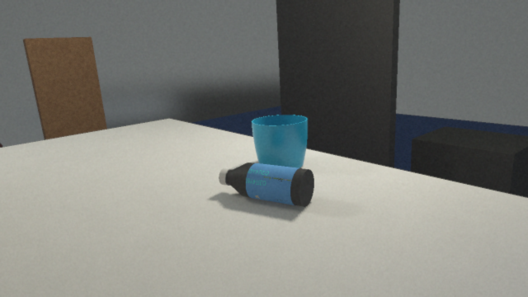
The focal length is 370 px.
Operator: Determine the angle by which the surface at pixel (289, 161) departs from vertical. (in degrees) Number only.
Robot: 11
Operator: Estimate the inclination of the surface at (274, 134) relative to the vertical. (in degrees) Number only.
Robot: 2
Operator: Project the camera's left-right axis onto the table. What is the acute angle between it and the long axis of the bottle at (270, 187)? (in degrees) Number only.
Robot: 29
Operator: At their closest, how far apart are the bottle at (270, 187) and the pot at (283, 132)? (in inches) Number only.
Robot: 3.8
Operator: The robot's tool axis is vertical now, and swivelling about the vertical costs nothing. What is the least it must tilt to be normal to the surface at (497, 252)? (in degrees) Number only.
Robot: 0
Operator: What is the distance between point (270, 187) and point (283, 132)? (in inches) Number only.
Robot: 6.8
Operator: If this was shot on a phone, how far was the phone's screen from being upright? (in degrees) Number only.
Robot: 15
